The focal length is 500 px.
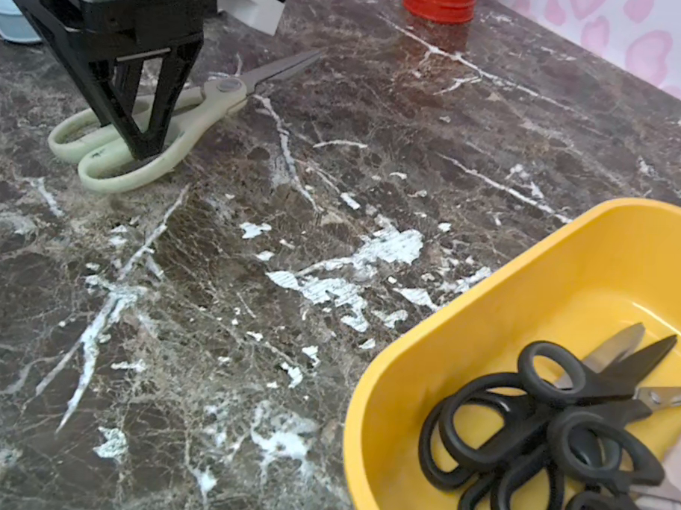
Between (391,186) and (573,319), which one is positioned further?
(391,186)

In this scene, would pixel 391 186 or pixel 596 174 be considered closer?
pixel 391 186

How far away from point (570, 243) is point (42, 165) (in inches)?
13.03

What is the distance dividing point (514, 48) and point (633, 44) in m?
0.16

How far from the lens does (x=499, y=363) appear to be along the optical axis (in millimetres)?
249

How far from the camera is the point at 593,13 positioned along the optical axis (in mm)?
624

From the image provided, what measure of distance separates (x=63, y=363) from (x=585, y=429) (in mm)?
242

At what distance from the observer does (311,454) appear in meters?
0.22

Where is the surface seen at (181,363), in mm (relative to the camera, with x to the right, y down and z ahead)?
(-75, 50, 254)

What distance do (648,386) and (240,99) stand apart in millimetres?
333

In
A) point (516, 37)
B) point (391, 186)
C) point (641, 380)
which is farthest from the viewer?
point (516, 37)

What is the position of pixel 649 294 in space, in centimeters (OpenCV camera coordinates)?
(18.9, 2.3, 28.1)

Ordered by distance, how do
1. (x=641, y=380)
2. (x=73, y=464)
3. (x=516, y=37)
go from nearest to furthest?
1. (x=73, y=464)
2. (x=641, y=380)
3. (x=516, y=37)

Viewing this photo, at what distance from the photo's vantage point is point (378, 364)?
17.8cm

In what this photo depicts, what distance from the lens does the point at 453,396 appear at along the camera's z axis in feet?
0.70

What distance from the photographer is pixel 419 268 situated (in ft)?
1.02

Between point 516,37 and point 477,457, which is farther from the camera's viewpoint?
point 516,37

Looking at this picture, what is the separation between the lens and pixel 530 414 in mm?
219

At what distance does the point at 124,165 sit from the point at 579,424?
0.30 metres

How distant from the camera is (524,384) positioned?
217 mm

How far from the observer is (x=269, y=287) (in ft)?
0.96

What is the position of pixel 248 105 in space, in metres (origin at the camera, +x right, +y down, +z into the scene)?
(-0.071, -0.112, 0.435)

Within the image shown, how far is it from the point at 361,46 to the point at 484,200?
25.7 cm
